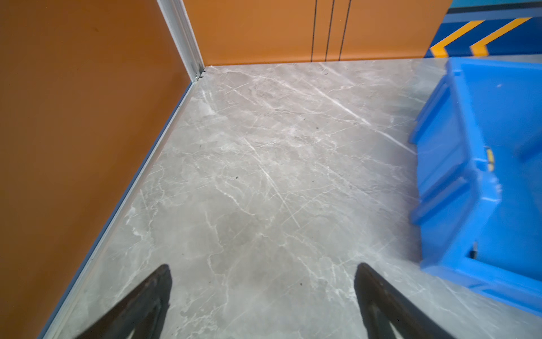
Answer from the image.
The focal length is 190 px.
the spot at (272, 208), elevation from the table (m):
0.000
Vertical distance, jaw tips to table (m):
0.154
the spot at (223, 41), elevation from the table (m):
0.043
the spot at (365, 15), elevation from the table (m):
0.074
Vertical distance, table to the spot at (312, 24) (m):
0.066
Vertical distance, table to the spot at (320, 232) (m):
0.000
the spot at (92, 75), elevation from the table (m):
0.125
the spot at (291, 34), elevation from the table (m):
0.047
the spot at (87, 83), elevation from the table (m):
0.121
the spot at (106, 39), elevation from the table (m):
0.148
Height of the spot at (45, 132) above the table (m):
0.113
